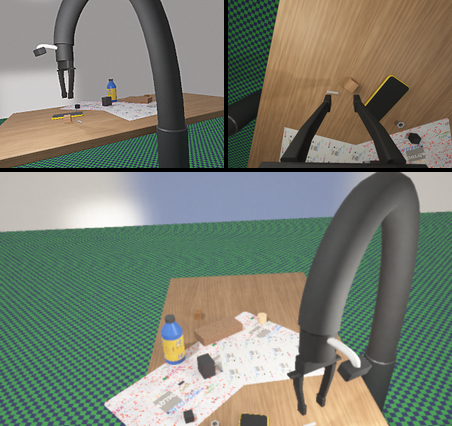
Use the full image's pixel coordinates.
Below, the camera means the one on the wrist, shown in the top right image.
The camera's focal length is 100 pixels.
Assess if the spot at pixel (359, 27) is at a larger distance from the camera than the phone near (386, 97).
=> nope
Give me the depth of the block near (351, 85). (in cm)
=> 25.9cm
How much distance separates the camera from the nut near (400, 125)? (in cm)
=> 32.4cm
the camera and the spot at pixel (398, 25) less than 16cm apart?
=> nope
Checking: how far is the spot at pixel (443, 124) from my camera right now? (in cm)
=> 32.3cm
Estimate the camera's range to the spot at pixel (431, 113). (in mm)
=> 312mm
